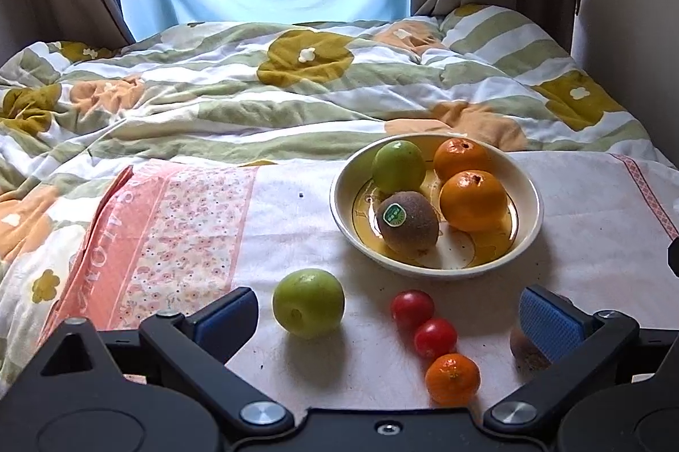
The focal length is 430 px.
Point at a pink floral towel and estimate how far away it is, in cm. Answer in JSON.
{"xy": [166, 231], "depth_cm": 40.0}
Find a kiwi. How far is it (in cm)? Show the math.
Location: (409, 224)
Edges: (391, 196), (426, 252)
Apparent span = sqrt((426 - 391)**2 + (252 - 196)**2) = 66 px
Physical span ~ 5.7 cm
Distance = focal length * physical span / apparent span = 430 * 5.7 / 66 = 37.1 cm
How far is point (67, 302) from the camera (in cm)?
28.5
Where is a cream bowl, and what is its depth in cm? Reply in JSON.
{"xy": [526, 224], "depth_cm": 38.5}
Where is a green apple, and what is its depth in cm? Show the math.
Location: (398, 166)
Edges: (371, 171), (426, 162)
Apparent span = sqrt((426 - 371)**2 + (171 - 162)**2) = 56 px
Physical span ~ 5.4 cm
Distance = focal length * physical span / apparent span = 430 * 5.4 / 56 = 41.5 cm
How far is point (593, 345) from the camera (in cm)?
8.2
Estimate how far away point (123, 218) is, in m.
0.409
